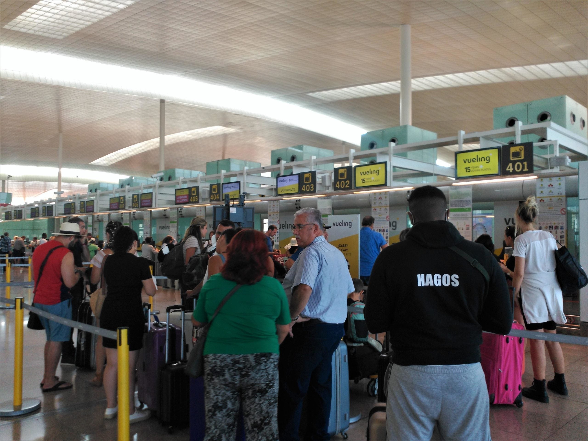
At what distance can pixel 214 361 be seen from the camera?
260 centimetres

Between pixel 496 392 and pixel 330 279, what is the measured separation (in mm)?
2332

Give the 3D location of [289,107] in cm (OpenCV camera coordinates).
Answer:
(-26, -599, 2428)

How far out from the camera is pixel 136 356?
4078 mm

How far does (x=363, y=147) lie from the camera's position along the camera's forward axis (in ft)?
33.8

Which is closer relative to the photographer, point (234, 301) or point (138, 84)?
point (234, 301)

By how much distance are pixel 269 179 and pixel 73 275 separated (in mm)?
7909

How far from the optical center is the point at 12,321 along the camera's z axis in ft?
28.9

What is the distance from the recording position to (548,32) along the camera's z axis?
13273 mm

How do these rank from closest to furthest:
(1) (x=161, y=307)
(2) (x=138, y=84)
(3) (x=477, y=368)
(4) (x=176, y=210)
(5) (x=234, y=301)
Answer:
(3) (x=477, y=368), (5) (x=234, y=301), (1) (x=161, y=307), (4) (x=176, y=210), (2) (x=138, y=84)

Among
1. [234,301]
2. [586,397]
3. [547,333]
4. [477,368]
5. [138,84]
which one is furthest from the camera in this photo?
[138,84]

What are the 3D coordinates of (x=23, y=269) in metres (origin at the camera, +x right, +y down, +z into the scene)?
(-14.28, 2.60, 24.23)

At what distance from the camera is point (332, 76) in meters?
18.4

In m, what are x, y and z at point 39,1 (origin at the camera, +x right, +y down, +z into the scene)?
(-6.82, -5.86, 12.30)

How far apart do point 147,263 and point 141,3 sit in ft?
35.5

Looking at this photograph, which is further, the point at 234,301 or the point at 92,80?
the point at 92,80

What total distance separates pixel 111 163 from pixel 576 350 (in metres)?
38.3

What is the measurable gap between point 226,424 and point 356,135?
27407 mm

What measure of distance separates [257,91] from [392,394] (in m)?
20.2

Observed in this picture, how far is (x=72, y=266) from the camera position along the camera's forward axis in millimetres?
4816

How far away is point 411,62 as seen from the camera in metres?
15.9

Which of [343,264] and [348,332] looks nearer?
[343,264]

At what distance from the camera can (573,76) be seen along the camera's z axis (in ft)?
56.1
